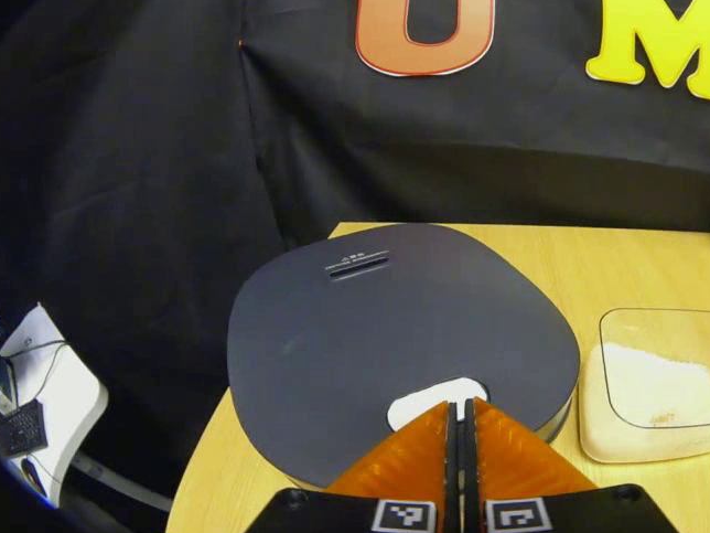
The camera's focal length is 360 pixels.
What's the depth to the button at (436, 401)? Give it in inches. 5.8
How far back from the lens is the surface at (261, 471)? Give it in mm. 283
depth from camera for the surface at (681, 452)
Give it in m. 0.160
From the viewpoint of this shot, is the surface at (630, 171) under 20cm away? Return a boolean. false
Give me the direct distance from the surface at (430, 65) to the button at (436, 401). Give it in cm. 62.3
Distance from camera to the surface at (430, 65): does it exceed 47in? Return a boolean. false
